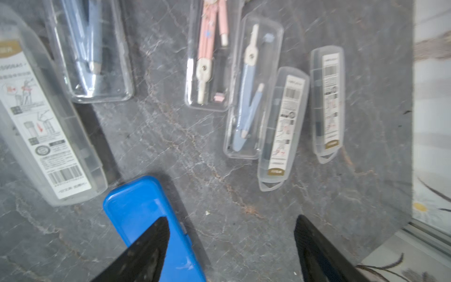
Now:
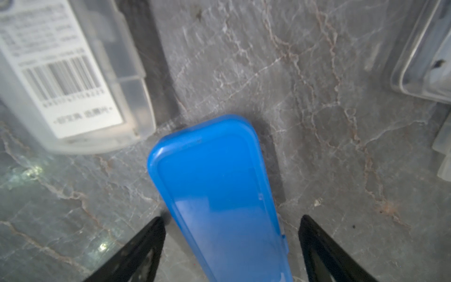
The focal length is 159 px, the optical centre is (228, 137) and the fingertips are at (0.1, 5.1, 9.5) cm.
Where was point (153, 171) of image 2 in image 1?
[106, 208]
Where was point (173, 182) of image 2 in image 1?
[117, 212]
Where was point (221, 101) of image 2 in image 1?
[142, 168]
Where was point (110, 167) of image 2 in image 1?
[80, 210]
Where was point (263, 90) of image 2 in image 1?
[164, 161]
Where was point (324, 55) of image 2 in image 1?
[190, 143]
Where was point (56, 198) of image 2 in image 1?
[43, 234]
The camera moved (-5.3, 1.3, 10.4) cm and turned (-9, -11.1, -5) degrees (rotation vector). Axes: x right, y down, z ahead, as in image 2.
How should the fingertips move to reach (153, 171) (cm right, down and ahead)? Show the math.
Match in image 1: (106, 208)
Lens distortion: small
Corrected for the turn = (106, 208) rotated by (9, 11.1, 5) degrees = (150, 166)
Shift in y = 166 - 171 = -5 px, too small to triangulate
Estimated depth ≈ 7.5 cm
Right of the camera = (x - centre x) * depth / focal length = (153 - 228) * 7.5 / 159 = -3.5 cm
Down from the camera = (y - centre y) * depth / focal length = (171 - 137) * 7.5 / 159 = 1.6 cm
From the fingertips = (right, down, depth) - fingertips = (-3.5, 1.6, 7.5) - (0.1, 5.1, 9.5) = (-3.6, -3.5, -2.0) cm
Would the fingertips close on that exact spot? no
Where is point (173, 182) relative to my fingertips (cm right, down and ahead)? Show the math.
Match in image 1: (117, 212)
Lens distortion: small, but non-square pixels can throw off triangulation
Estimated depth ≈ 7.8 cm
Right of the camera = (x - centre x) * depth / focal length = (173 - 228) * 7.8 / 159 = -2.7 cm
Down from the camera = (y - centre y) * depth / focal length = (182 - 137) * 7.8 / 159 = 2.2 cm
From the fingertips = (right, down, depth) - fingertips = (-2.7, 2.2, 7.8) - (0.1, 5.1, 9.5) = (-2.8, -2.9, -1.7) cm
Would the fingertips close on that exact spot? no
